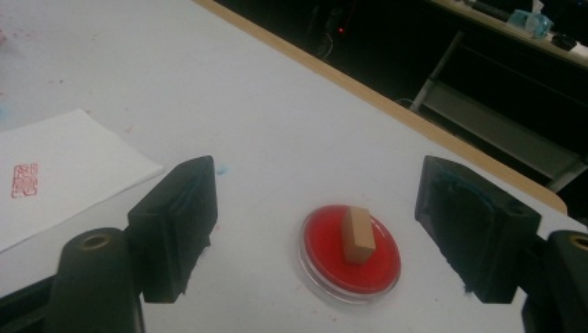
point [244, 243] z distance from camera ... 22 centimeters
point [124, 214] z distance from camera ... 21 centimeters
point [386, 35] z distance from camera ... 157 centimeters
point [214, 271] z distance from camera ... 20 centimeters
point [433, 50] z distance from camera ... 144 centimeters
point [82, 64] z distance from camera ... 33 centimeters
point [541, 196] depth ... 41 centimeters
